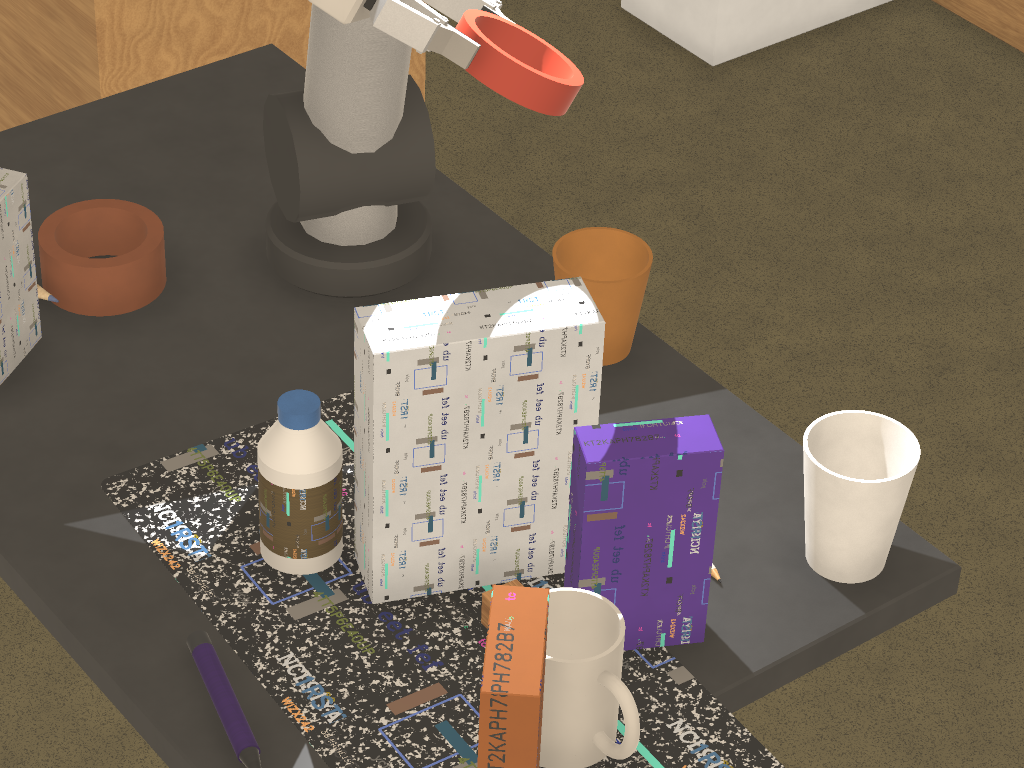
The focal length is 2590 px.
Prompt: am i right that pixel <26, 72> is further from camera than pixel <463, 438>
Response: yes

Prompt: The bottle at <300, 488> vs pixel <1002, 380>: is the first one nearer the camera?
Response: yes

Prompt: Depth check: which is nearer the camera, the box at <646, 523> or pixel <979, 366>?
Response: the box at <646, 523>

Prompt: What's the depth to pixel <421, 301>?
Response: 1.76 m

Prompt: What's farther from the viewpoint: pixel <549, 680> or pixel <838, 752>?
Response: pixel <838, 752>

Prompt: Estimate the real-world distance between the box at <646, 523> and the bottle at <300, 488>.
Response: 0.25 m

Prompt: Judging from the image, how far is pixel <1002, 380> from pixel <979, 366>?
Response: 0.04 m

